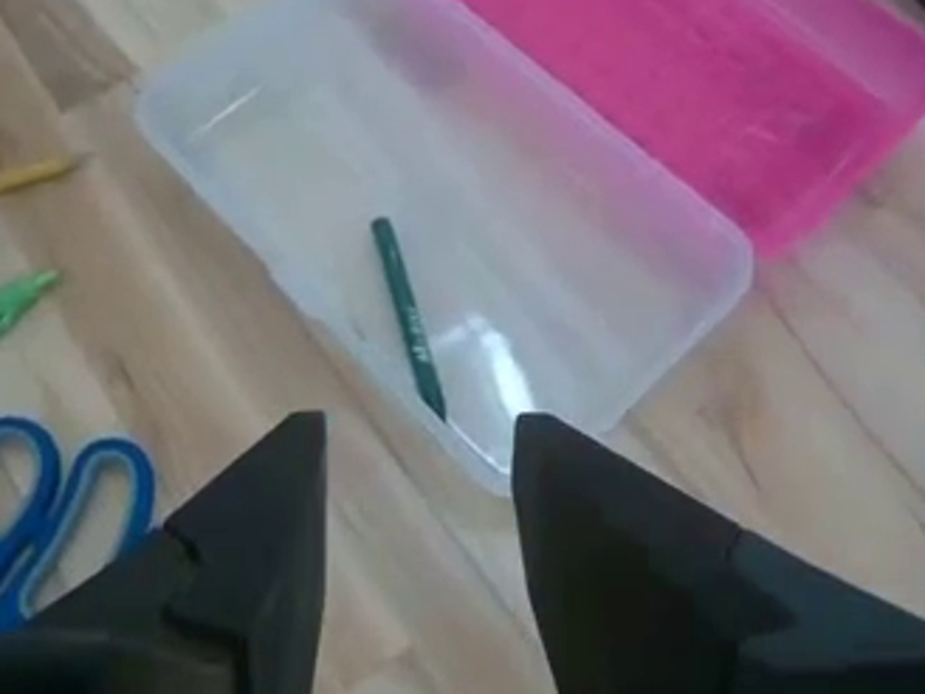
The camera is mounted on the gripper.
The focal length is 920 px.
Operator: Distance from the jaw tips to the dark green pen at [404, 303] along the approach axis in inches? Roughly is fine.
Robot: 9 inches.
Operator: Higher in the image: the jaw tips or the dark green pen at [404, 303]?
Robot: The dark green pen at [404, 303] is higher in the image.
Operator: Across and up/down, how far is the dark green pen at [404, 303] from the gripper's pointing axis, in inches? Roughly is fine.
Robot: Right 1 inch / down 3 inches.
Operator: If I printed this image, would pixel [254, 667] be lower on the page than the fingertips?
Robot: Yes.
